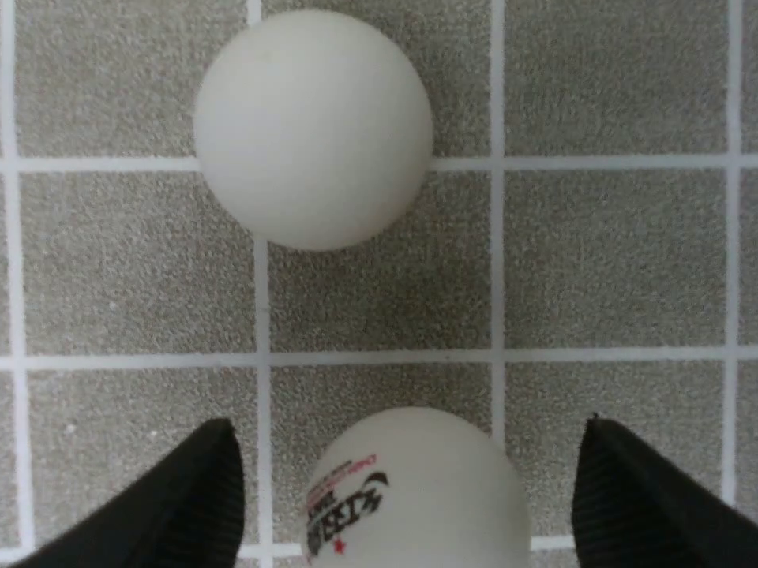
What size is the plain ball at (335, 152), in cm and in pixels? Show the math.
Real size ≈ 3.9 cm
Opposite edges: (227, 44), (399, 216)
Size in the image = sqrt((399 - 227)^2 + (216 - 44)^2) = 243 px
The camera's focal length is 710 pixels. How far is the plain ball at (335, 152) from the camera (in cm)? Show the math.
Depth = focal length * real size / size in the image = 710 * 3.9 / 243 = 11.4 cm
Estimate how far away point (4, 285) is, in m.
0.139
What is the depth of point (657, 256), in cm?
14.4
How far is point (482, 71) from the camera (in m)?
0.141
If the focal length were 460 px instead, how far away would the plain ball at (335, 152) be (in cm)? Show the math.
Depth = focal length * real size / size in the image = 460 * 3.9 / 243 = 7.4 cm
